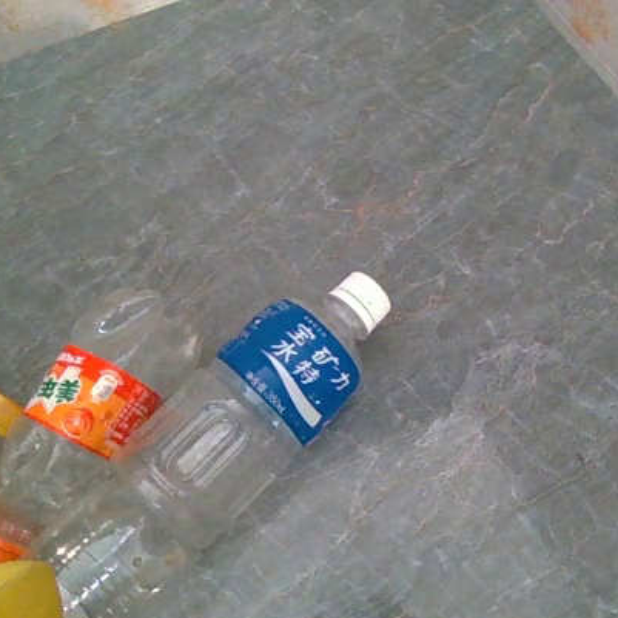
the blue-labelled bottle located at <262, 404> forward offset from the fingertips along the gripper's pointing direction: 18.0 centimetres
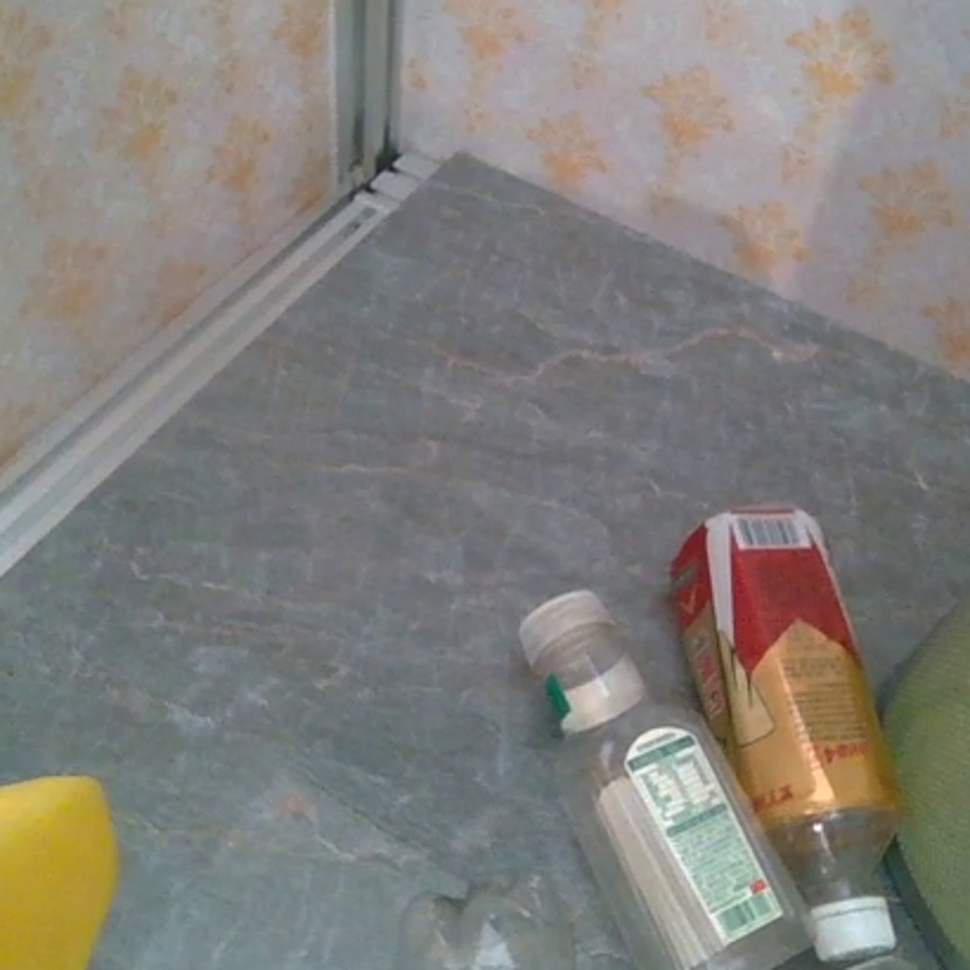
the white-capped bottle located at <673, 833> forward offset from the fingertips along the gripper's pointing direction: 17.6 centimetres
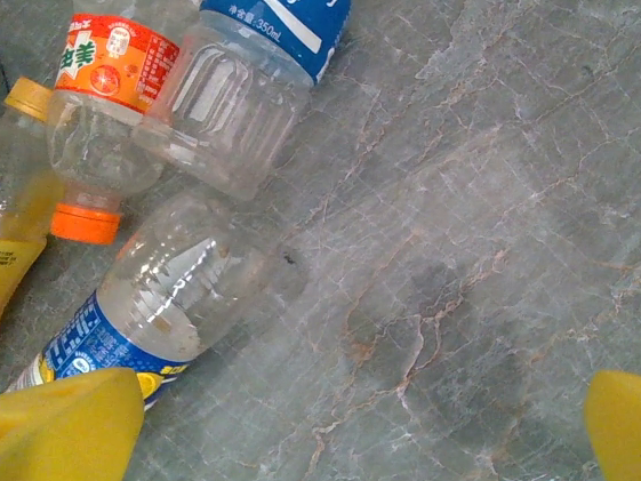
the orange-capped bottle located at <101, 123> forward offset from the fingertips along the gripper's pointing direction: 14.8 centimetres
